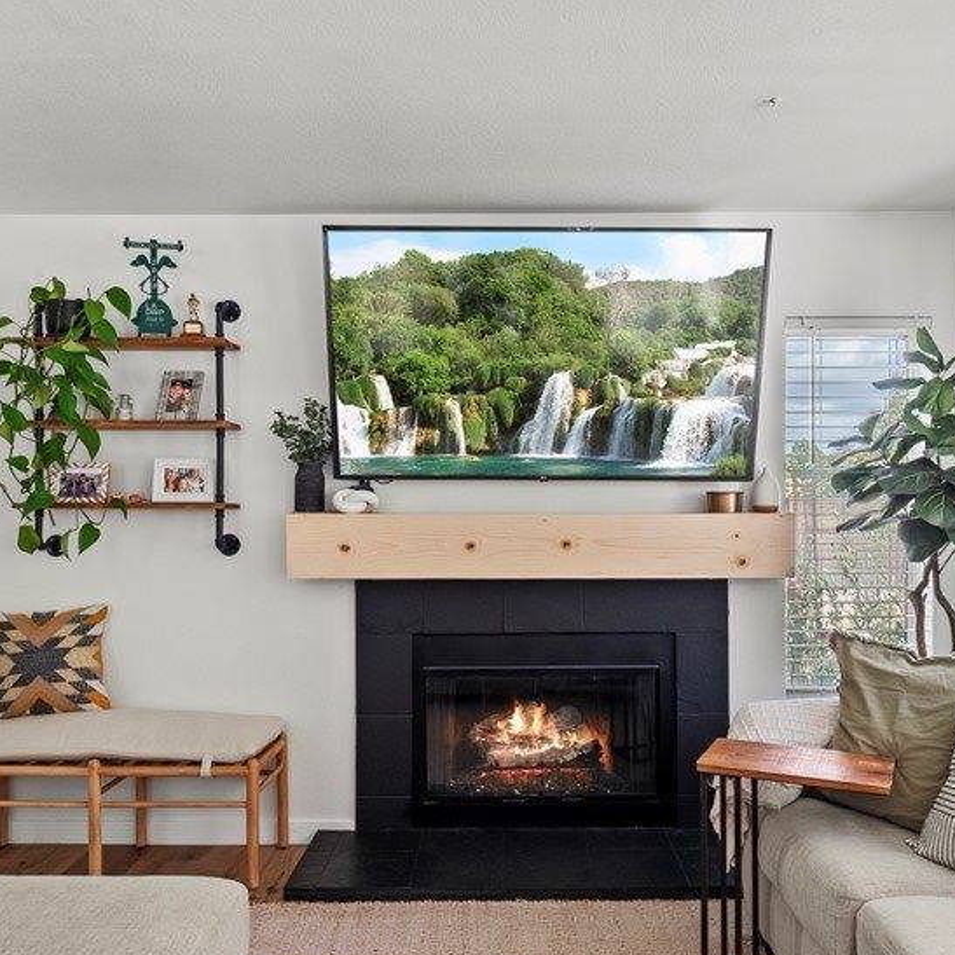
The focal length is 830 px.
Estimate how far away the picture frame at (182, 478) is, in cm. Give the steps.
Edges: (151, 480), (211, 480)
True size ≈ 22.0 cm
Size in the image = 211 - 151 = 60 px
Depth = focal length × true size / size in the image = 830 × 22.0 / 60 = 304.3 cm
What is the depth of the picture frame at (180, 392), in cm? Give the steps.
Edges: (180, 370), (180, 420)
True size ≈ 18.9 cm
Size in the image = 420 - 370 = 50 px
Depth = focal length × true size / size in the image = 830 × 18.9 / 50 = 313.7 cm
